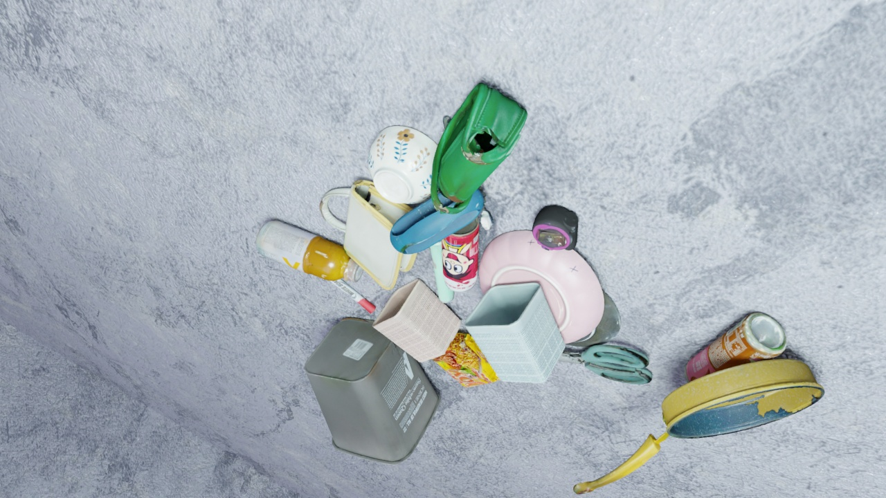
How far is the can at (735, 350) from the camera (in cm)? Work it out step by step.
Edges: (686, 366), (786, 338)
Real size across the line of sight ≈ 13.6 cm
Size in pixels = sqrt((786 - 686)^2 + (366 - 338)^2) = 104 px
Focal length ≈ 640 px
Distance = focal length * real size / size in pixels = 640 * 13.6 / 104 = 83.7 cm
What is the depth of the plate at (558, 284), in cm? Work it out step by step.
Edges: (487, 246), (602, 316)
Real size across the line of sight ≈ 19.1 cm
Size in pixels = sqrt((602 - 487)^2 + (316 - 246)^2) = 135 px
Distance = focal length * real size / size in pixels = 640 * 19.1 / 135 = 90.5 cm
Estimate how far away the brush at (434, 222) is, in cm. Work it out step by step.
Edges: (391, 244), (481, 193)
Real size across the line of sight ≈ 13.4 cm
Size in pixels = sqrt((481 - 391)^2 + (244 - 193)^2) = 103 px
Distance = focal length * real size / size in pixels = 640 * 13.4 / 103 = 83.3 cm
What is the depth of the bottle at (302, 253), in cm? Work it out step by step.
Edges: (258, 232), (360, 273)
Real size across the line of sight ≈ 18.8 cm
Size in pixels = sqrt((360 - 258)^2 + (273 - 232)^2) = 110 px
Distance = focal length * real size / size in pixels = 640 * 18.8 / 110 = 109.4 cm
